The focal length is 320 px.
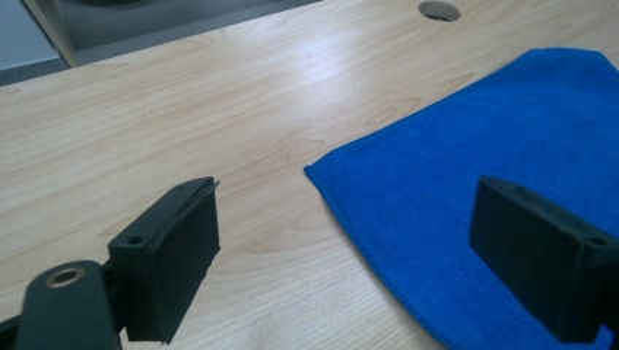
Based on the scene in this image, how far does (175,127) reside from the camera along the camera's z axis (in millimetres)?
243

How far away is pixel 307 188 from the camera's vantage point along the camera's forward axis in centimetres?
21.3

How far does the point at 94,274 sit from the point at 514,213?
0.096 m

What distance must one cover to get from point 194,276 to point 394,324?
0.125m

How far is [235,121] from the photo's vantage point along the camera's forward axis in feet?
0.816

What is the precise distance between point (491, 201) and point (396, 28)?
0.305 metres

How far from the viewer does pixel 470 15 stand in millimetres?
366

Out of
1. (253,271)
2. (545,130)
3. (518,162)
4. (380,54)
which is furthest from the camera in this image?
(380,54)

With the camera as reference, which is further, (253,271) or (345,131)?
(345,131)

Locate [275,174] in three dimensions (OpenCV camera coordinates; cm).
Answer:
(-2.4, -0.1, 22.0)

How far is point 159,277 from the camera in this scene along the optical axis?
6.4 centimetres

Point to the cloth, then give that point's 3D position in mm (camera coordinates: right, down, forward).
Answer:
(513, 123), at (166, -43, 258)

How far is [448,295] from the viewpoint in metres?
0.174

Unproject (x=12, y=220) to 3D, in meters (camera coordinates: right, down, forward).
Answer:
(-0.181, 0.028, 0.191)

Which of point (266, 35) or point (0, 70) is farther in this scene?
point (0, 70)

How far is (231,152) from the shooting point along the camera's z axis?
23.0 cm

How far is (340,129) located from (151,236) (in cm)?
19.9

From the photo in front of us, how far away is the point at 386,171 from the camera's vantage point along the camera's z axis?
22.3 centimetres
